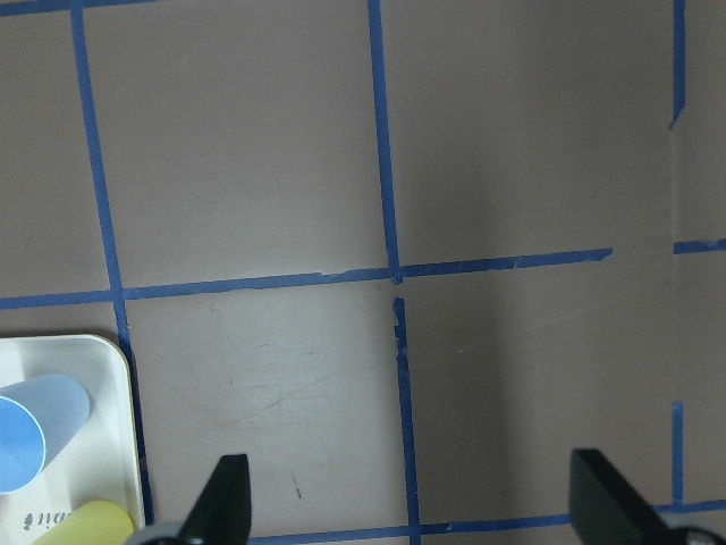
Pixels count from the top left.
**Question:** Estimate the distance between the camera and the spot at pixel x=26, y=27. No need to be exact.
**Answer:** About 0.42 meters

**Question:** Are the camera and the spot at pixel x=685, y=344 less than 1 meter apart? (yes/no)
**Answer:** Yes

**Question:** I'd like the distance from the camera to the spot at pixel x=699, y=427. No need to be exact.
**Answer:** About 0.47 meters

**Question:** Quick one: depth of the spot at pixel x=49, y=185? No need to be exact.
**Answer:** About 0.44 meters

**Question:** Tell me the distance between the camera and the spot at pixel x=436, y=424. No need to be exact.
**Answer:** About 0.47 meters

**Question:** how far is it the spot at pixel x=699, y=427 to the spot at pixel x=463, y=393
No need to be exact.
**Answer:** About 0.22 meters

